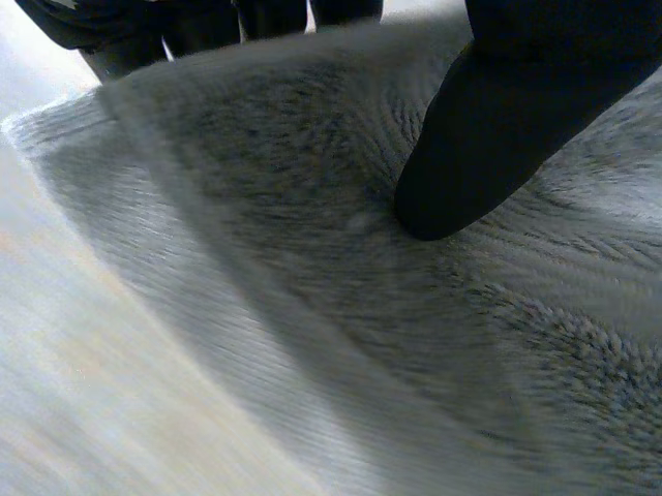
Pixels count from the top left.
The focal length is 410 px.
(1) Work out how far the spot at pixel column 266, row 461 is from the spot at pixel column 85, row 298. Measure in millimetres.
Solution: Approximately 279 millimetres.
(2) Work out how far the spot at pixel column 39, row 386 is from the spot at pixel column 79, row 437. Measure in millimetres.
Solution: Approximately 71 millimetres.
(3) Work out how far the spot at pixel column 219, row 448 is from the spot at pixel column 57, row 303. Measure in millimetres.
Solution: Approximately 248 millimetres.
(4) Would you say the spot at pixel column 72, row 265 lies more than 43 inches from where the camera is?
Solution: No.
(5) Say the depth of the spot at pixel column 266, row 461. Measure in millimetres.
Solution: Approximately 460 millimetres.
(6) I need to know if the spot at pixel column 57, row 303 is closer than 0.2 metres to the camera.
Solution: No.
